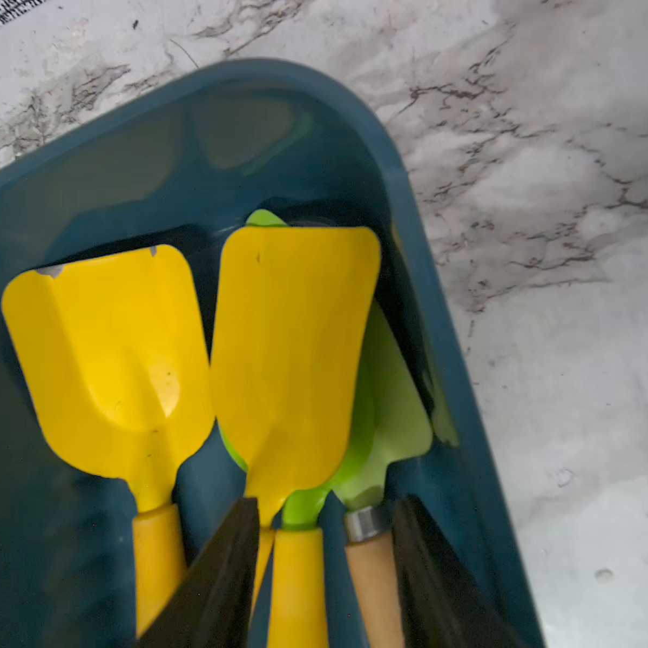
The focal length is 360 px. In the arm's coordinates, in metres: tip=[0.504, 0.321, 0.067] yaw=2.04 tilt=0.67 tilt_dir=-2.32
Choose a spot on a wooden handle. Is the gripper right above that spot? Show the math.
Wooden handle: pixel (372, 584)
Where the gripper would land: (350, 486)
Error right in the picture ~ 0.008 m
Error up in the picture ~ -0.026 m
Picture right, in the arm's axes = (cos(yaw), sin(yaw)) = (cos(2.04), sin(2.04)) = (-0.452, 0.892)
Picture up, in the arm's axes = (-sin(yaw), cos(yaw)) = (-0.892, -0.452)
Move = error right * picture right + error up * picture up = 0.008 * (-0.452, 0.892) + (-0.026) * (-0.892, -0.452) = (0.020, 0.019) m
Target = tip + move = (0.504, 0.321) + (0.020, 0.019) = (0.524, 0.340) m
Distance to move = sqrt(0.020**2 + 0.019**2) = 0.028 m
Lined up (within 0.02 m)? 0.028 >= 0.02, so no
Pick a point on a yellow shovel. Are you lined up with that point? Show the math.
Yellow shovel: pixel (291, 359)
Where the gripper would land: (350, 486)
Error right in the picture ~ -0.015 m
Error up in the picture ~ 0.040 m
Picture right, in the arm's axes = (cos(yaw), sin(yaw)) = (cos(2.04), sin(2.04)) = (-0.452, 0.892)
Picture up, in the arm's axes = (-sin(yaw), cos(yaw)) = (-0.892, -0.452)
Move = error right * picture right + error up * picture up = -0.015 * (-0.452, 0.892) + 0.040 * (-0.892, -0.452) = (-0.029, -0.031) m
Target = tip + move = (0.504, 0.321) + (-0.029, -0.031) = (0.475, 0.290) m
Distance to move = sqrt((-0.029)**2 + (-0.031)**2) = 0.042 m
Lined up (within 0.02 m)? 0.042 >= 0.02, so no
